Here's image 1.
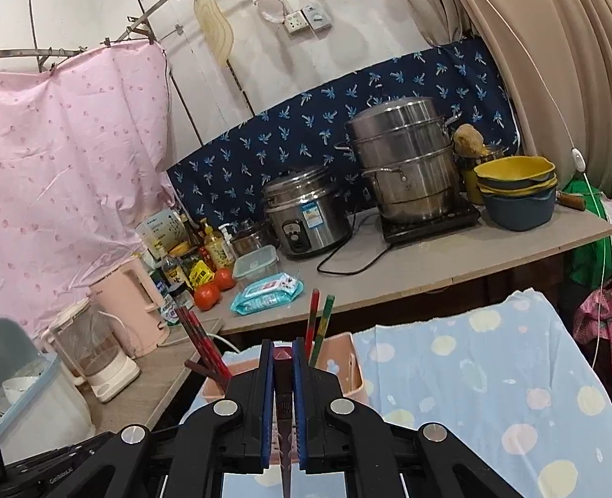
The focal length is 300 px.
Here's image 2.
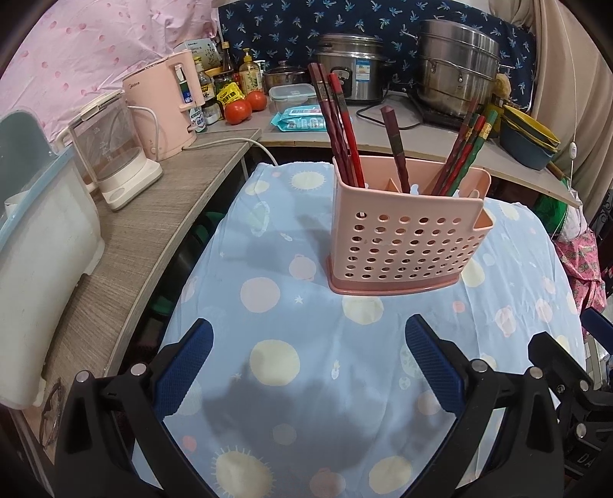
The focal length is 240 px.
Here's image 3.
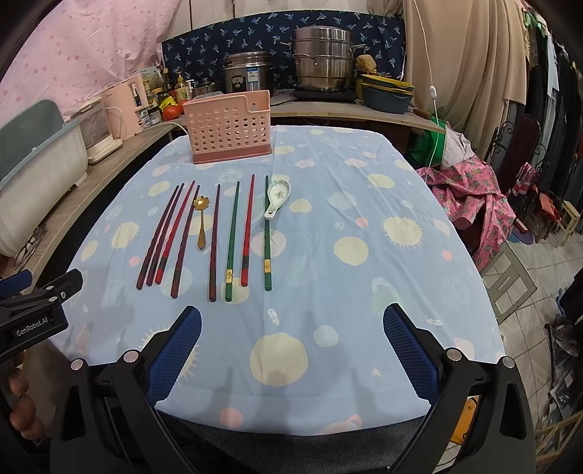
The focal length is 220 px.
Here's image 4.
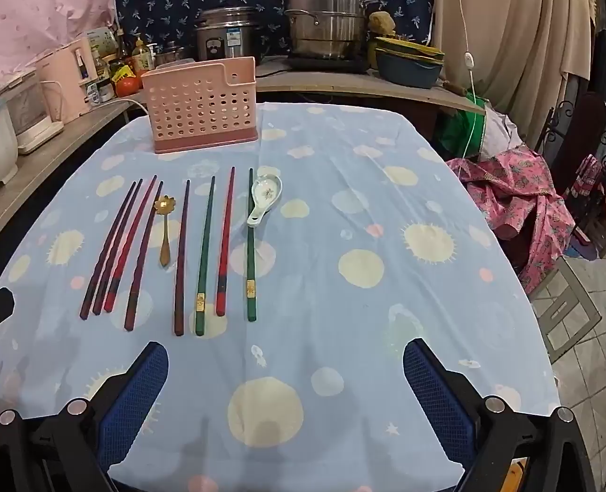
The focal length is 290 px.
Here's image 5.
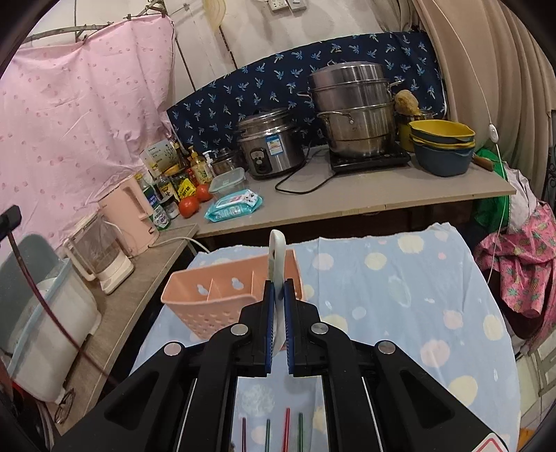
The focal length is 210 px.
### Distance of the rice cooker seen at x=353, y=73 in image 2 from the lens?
About 576 mm from the camera.

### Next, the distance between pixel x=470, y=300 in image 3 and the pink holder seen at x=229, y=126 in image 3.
It comes to 522 mm.

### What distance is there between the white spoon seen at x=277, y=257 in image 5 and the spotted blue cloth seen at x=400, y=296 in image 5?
Around 298 mm.

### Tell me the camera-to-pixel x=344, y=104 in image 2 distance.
Around 177 mm.

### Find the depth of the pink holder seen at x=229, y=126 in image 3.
It's roughly 415 mm from the lens.

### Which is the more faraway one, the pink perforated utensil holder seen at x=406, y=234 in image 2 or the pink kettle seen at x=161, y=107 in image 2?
The more distant is the pink kettle.

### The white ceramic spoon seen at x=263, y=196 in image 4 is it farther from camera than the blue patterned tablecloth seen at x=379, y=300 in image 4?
Yes

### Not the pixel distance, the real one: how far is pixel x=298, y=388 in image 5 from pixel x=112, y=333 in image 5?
Somewhere around 432 mm.

